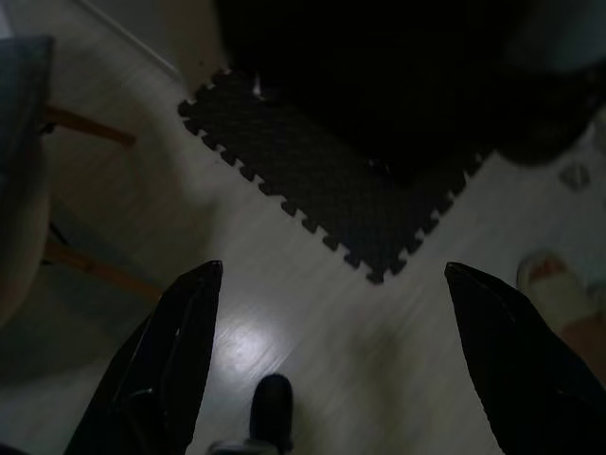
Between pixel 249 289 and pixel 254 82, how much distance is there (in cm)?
43.7

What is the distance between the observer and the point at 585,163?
0.843 meters

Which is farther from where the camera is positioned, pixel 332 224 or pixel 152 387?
pixel 332 224

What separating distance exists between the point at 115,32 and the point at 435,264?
2.793 ft

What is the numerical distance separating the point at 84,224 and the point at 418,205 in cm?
67.0

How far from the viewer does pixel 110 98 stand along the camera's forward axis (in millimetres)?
836

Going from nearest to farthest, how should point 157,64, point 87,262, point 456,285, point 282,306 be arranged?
1. point 456,285
2. point 87,262
3. point 282,306
4. point 157,64

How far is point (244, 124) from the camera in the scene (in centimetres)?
80.1

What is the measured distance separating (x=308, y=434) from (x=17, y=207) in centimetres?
55.2

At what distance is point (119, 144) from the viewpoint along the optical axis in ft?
2.650

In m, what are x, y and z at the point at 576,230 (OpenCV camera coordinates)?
(0.566, 0.015, 0.790)

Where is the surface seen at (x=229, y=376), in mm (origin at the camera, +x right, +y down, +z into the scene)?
(-126, 264, 659)

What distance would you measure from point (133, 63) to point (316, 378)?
2.517 feet

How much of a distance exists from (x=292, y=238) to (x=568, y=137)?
598 millimetres

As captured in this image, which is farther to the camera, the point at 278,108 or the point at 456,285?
the point at 278,108

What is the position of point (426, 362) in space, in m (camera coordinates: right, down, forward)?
(0.218, 0.244, 0.671)

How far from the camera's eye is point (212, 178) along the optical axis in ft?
2.543

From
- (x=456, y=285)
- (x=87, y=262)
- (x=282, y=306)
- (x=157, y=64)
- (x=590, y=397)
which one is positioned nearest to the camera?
(x=590, y=397)

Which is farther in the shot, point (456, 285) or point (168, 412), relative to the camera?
point (456, 285)

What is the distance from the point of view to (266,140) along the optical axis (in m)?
0.791

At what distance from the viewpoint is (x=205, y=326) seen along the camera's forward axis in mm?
91

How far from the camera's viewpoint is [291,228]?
74.2 cm

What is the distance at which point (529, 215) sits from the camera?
0.791 metres
